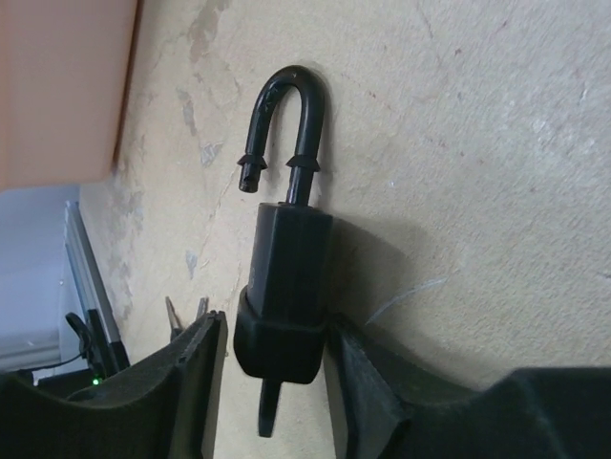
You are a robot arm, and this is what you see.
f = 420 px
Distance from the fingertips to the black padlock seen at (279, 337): 3.0 centimetres.
